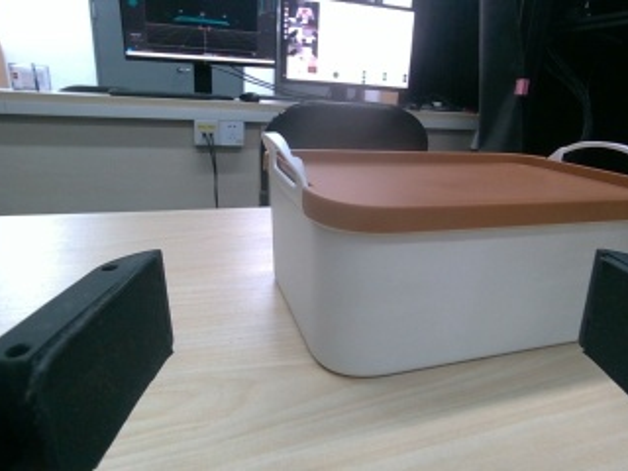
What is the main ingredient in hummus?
Chickpeas
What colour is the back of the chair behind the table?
Black
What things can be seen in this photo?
A lidded storage box on a wooden table, two dark gripper fingers, a chair, two monitors on a desk, and a wall socket with a cable.
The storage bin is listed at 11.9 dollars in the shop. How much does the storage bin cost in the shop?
The storage bin costs 11.9 dollars.
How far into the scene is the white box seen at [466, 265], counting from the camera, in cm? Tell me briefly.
The range from the camera to the white box seen at [466, 265] is 22 cm.
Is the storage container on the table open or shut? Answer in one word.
Shut
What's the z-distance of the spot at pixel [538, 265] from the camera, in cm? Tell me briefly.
Measured from the camera, the spot at pixel [538, 265] is 23 cm away.
